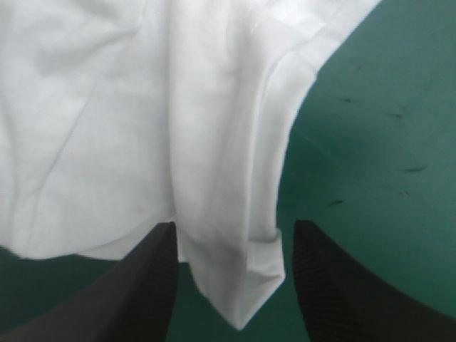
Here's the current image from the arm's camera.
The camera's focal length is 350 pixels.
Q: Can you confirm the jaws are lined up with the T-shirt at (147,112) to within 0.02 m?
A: Nope.
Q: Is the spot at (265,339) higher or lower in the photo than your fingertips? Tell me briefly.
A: In the photo, the spot at (265,339) appears lower than the fingertips.
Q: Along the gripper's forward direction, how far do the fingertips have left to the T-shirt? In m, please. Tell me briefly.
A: Roughly 0.03 m.
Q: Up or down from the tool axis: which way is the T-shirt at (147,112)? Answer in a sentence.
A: Go up.
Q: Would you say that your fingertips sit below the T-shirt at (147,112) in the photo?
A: Yep.
